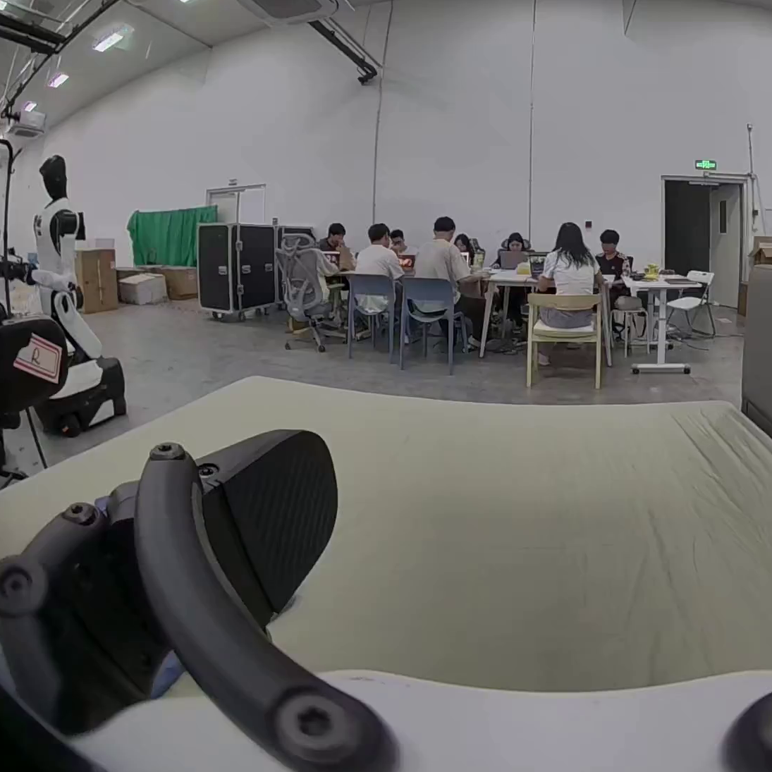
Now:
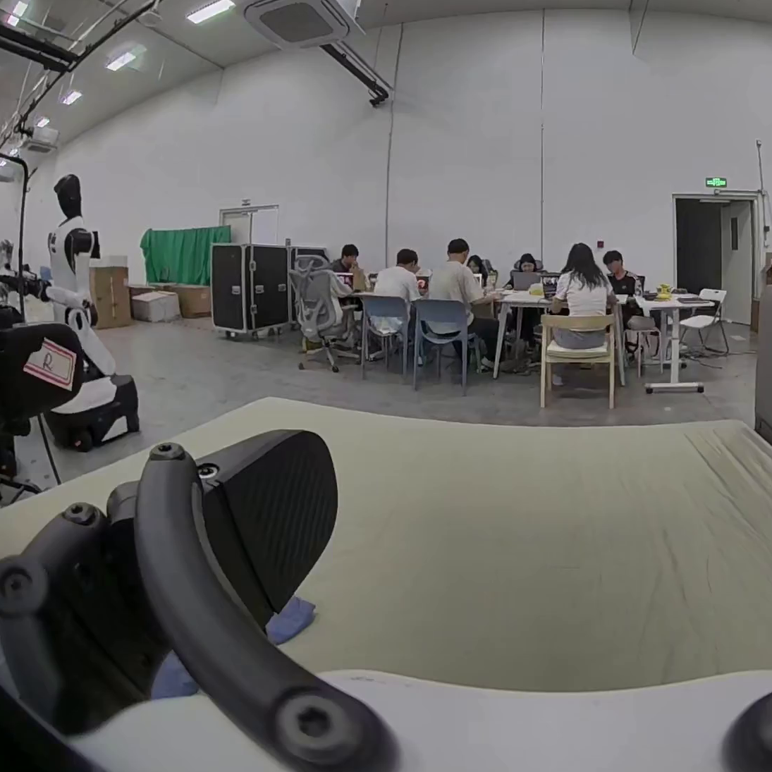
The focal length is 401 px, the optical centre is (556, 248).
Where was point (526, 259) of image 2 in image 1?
[514, 238]
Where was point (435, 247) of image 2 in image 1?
[420, 224]
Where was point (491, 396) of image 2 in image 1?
[477, 375]
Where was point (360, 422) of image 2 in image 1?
[349, 403]
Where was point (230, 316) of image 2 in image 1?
[216, 297]
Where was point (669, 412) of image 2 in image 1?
[655, 393]
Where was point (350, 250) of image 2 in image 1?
[337, 229]
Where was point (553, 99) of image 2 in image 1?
[543, 78]
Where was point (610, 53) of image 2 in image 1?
[601, 33]
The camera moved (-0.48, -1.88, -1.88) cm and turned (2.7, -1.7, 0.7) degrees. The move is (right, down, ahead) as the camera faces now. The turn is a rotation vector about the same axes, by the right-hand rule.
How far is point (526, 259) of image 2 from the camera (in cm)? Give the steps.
Match in image 1: (514, 238)
Lens distortion: small
Without the rotation = (514, 238) rotated by (-2.7, 1.7, -0.7) degrees = (526, 257)
Shift in y = 257 - 259 = -2 px, too small to triangulate
Depth by eye ~ 511.2 cm
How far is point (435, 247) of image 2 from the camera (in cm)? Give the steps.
Match in image 1: (420, 224)
Lens distortion: small
Without the rotation = (420, 224) rotated by (-2.7, 1.7, -0.7) degrees = (433, 245)
Shift in x = 433 - 435 = -2 px, too small to triangulate
Depth by eye ~ 610.4 cm
